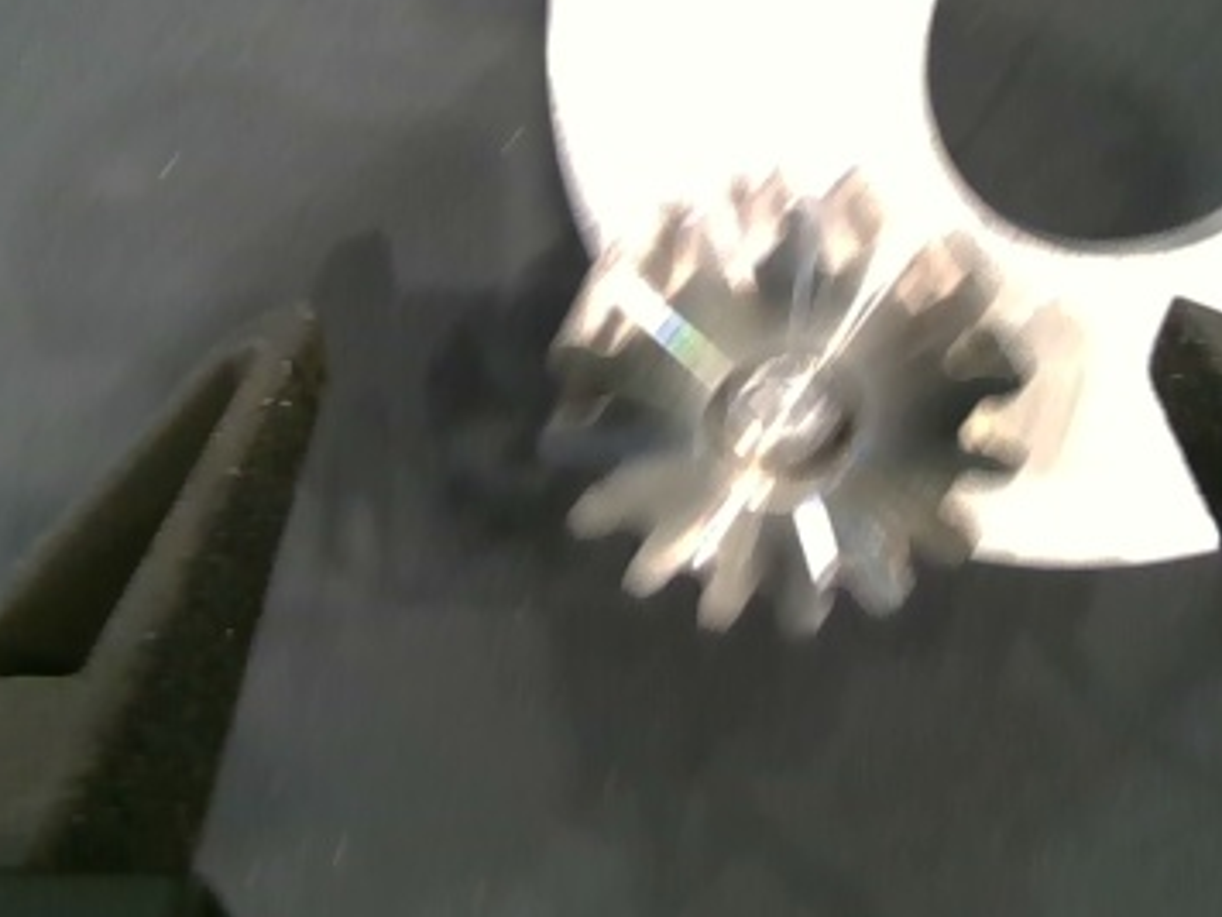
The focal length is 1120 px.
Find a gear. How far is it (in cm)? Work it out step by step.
Location: (784, 362)
Opposite edges: (561, 403), (997, 403)
Span in pixels = 997 - 561 = 436 px
Actual span ≈ 4.8 cm
Depth = focal length × actual span / span in pixels = 1120 × 4.8 / 436 = 12.3 cm
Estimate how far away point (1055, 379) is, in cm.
11.4
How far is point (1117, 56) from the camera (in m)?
0.139
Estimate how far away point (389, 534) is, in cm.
17.7
